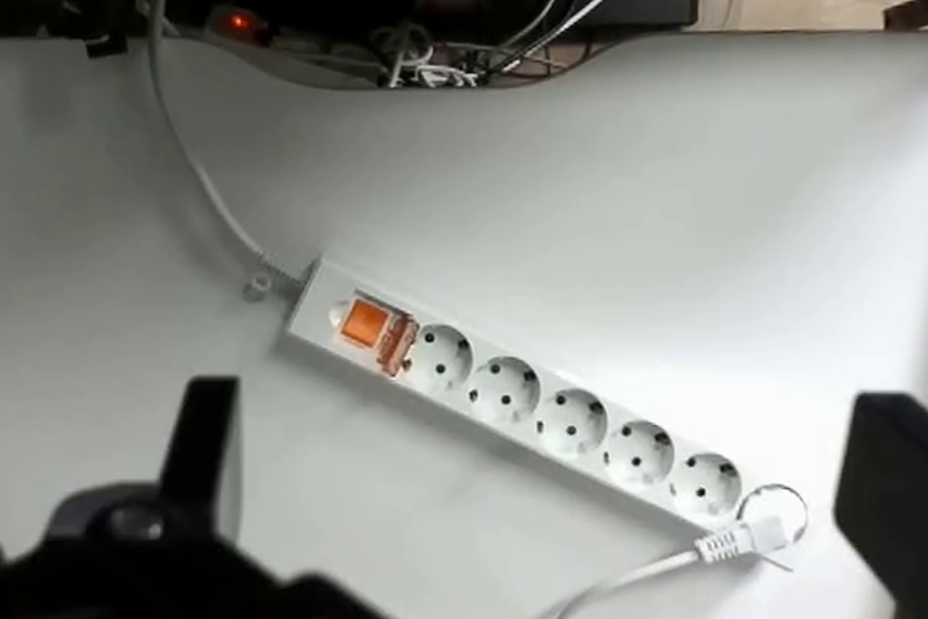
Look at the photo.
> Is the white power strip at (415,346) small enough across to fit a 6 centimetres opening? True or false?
True.
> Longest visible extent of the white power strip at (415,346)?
About 28.5 centimetres.
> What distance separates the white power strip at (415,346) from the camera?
About 63.9 centimetres.
